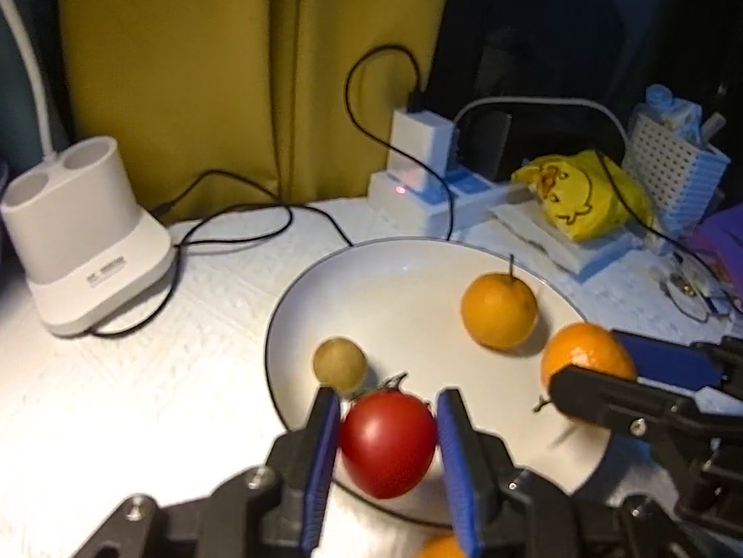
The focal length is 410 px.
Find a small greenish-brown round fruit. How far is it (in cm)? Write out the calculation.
Position in the image: (339, 364)
Endpoints: (313, 351), (366, 379)
Size in pixels = sqrt((366 - 313)^2 + (379 - 351)^2) = 60 px
Physical size ≈ 2.7 cm
Distance = focal length * physical size / size in pixels = 410 * 2.7 / 60 = 18.4 cm
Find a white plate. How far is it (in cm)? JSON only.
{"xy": [423, 283], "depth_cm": 25.0}
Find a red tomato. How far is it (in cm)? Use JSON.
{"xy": [387, 444], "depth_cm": 10.8}
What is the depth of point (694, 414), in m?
0.091
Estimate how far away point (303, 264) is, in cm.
27.1
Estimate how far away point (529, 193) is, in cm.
35.3
